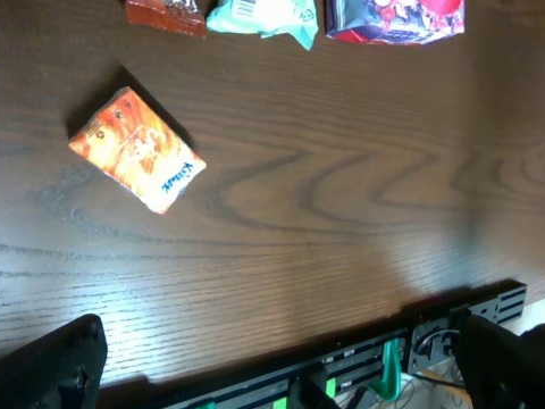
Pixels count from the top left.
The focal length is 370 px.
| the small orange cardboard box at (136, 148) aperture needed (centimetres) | 5 |
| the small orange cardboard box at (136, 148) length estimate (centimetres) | 7 |
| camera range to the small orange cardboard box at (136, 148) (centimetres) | 24 |
